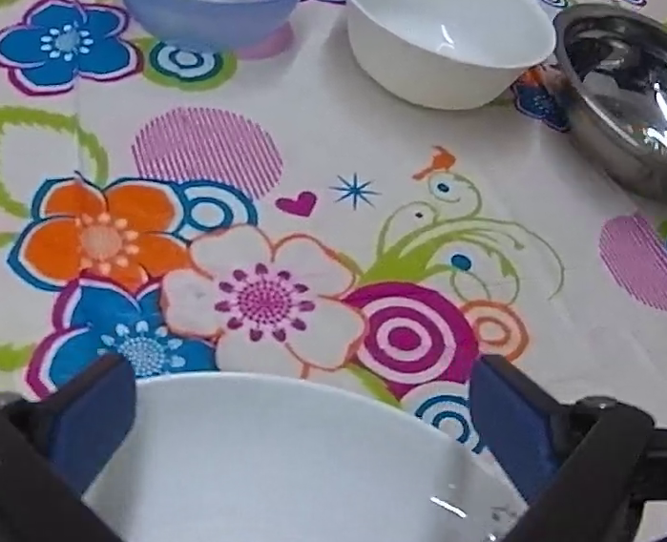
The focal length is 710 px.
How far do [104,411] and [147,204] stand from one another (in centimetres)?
16.7

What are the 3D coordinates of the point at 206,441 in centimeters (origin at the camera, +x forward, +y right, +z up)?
(18.5, -3.4, -4.6)

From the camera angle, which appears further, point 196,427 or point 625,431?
point 196,427

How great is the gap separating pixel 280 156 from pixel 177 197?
53 mm

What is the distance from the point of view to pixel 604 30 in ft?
1.276

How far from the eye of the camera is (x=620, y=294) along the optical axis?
0.307 meters

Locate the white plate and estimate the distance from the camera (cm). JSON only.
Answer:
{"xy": [278, 476], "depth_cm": 19.0}

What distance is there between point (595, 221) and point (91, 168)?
0.237 metres

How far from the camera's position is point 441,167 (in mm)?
330

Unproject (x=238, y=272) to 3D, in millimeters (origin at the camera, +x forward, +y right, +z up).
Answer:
(264, -35, -1)

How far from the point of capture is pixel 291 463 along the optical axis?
190 mm

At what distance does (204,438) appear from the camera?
18.4 centimetres

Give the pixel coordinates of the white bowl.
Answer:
(445,37)

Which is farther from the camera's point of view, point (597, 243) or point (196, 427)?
point (597, 243)

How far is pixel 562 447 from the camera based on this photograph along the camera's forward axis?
0.106 metres

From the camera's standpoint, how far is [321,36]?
1.230 feet

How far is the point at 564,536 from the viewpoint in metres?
0.070

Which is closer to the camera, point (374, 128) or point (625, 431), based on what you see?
point (625, 431)
